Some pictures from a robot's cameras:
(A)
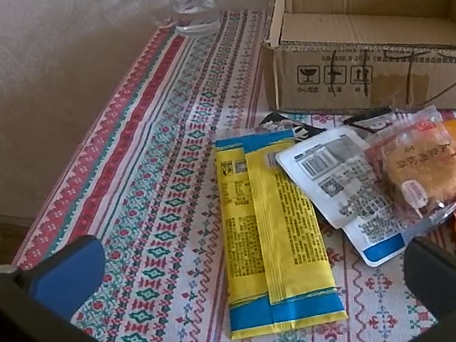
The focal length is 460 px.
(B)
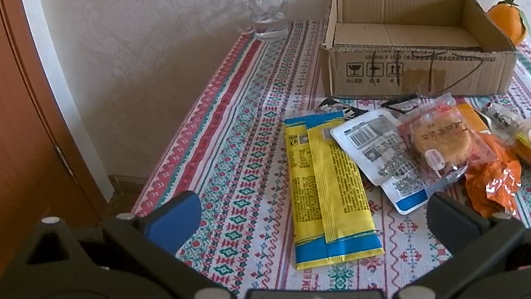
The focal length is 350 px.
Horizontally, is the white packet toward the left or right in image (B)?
Right.
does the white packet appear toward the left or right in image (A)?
Right.
